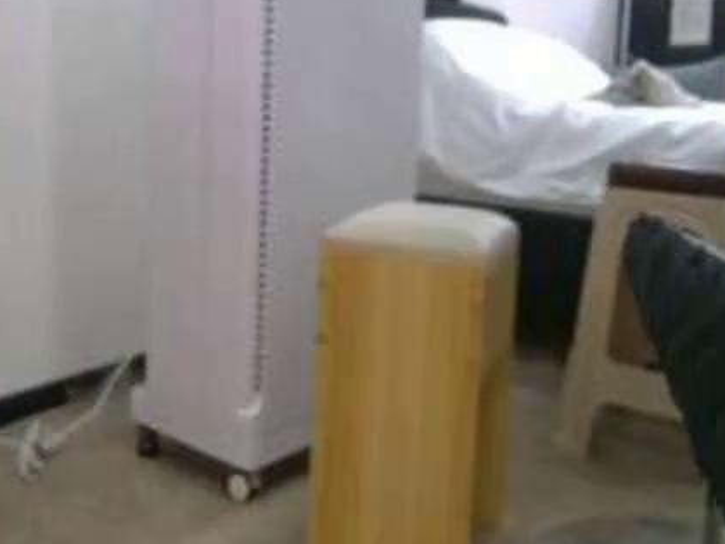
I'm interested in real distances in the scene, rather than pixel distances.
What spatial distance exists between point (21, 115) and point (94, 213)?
260mm

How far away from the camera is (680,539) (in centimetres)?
149.0

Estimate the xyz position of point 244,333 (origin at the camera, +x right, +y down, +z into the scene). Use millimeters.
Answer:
(-205, 78, 1432)

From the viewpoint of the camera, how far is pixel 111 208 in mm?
1869

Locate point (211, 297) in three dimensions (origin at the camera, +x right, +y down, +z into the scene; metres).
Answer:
(-0.268, 0.033, 1.464)

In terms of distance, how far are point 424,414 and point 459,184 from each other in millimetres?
1306

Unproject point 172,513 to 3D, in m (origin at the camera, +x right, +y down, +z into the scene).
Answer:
(-0.330, 0.312, 1.424)

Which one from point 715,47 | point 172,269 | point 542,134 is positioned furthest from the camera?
point 715,47

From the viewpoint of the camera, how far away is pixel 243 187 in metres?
1.401

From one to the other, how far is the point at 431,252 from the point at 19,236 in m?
0.945

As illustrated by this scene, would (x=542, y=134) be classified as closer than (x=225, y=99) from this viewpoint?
No

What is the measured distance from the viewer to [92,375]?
1890mm

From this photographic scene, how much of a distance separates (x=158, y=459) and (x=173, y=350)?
7.47 inches

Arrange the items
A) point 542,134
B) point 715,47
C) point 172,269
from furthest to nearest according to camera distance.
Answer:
point 715,47, point 542,134, point 172,269

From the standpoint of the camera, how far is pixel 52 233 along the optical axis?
1.736 m

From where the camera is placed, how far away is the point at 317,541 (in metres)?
1.260

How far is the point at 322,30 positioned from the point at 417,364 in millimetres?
520

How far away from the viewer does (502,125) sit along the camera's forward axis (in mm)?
2362

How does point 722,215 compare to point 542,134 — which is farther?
point 542,134

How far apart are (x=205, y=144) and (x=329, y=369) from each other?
1.349 feet

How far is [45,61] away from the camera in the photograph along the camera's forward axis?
1668 mm

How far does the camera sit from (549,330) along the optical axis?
244.3cm
